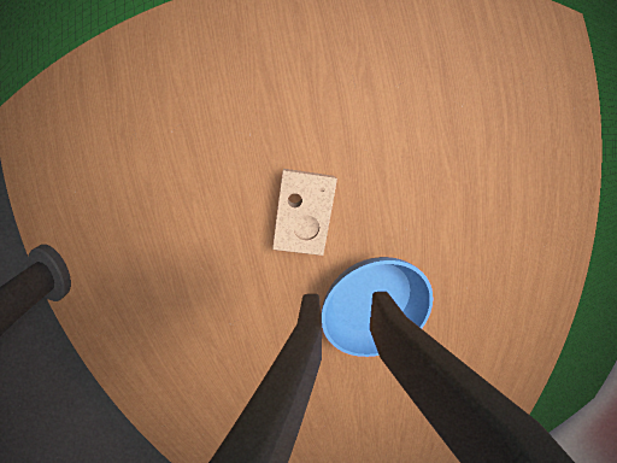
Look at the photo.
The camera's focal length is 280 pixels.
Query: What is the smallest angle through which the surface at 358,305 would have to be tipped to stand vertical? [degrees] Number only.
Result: 90
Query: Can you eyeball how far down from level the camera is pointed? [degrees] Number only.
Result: 71
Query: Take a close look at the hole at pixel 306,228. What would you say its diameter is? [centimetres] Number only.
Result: 3
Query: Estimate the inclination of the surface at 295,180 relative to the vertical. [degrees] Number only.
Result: 89
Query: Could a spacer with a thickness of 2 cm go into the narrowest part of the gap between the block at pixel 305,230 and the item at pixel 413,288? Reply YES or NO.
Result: YES.
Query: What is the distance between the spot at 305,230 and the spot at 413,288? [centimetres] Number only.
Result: 16
